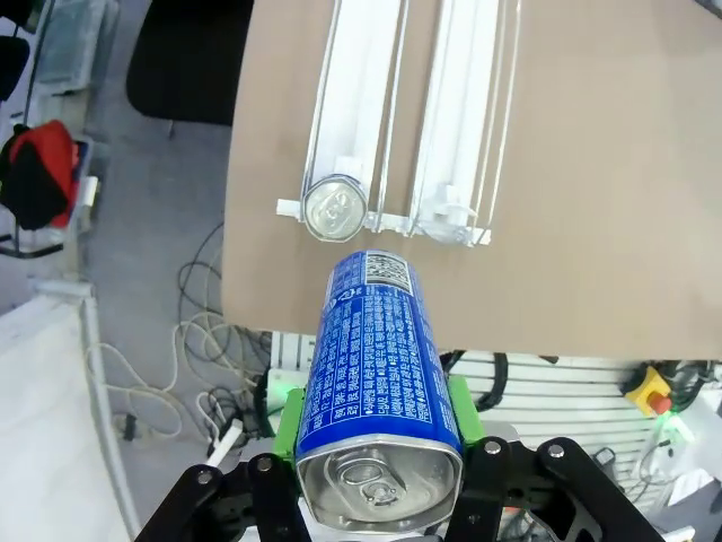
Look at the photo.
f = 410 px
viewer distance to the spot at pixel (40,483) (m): 1.077
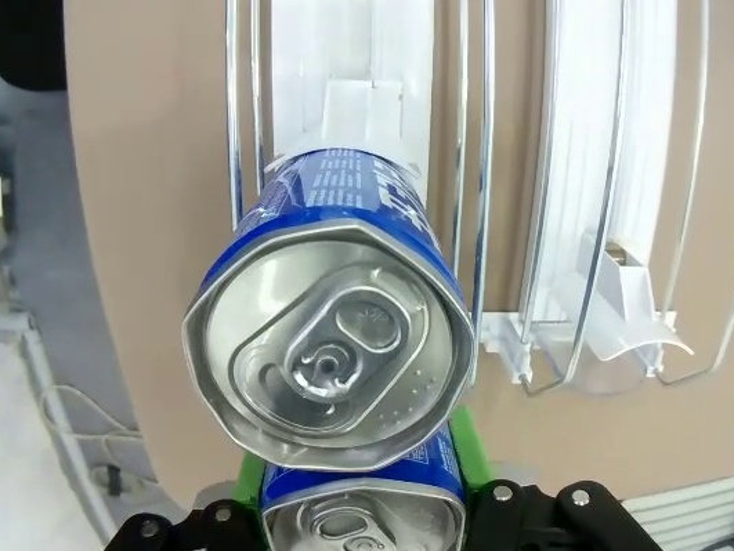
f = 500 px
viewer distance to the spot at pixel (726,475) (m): 0.304
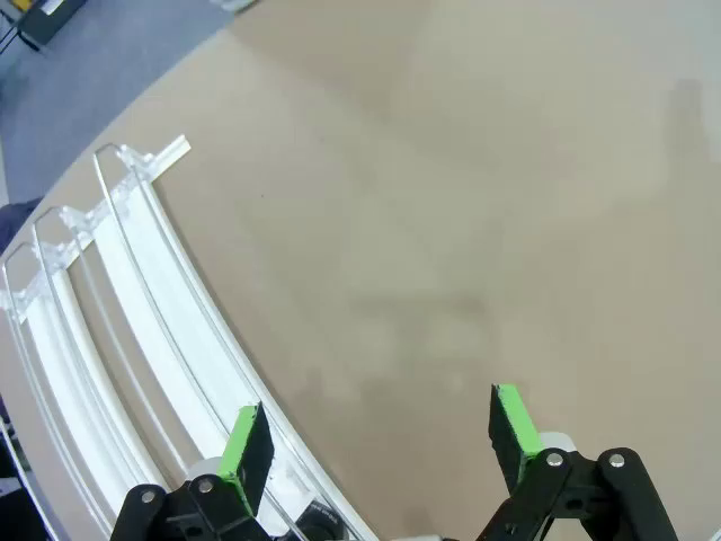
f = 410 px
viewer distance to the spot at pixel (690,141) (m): 0.232
